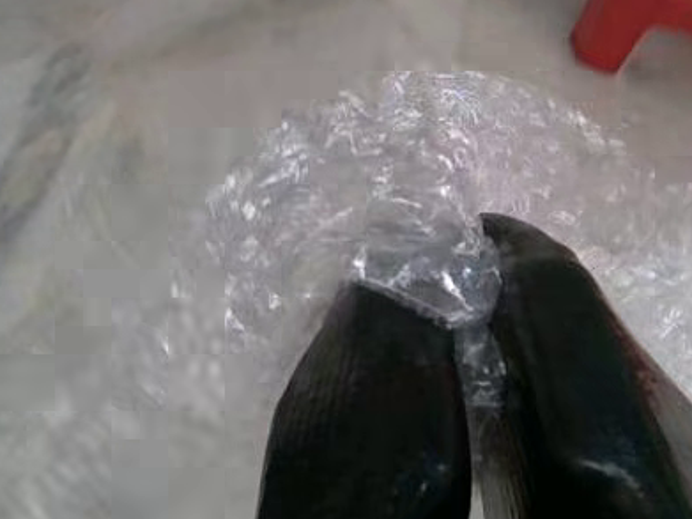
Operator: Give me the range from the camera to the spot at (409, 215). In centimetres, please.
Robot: 9.2
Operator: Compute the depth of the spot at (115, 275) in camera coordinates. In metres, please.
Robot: 0.784
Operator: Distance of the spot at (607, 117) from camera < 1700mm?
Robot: yes
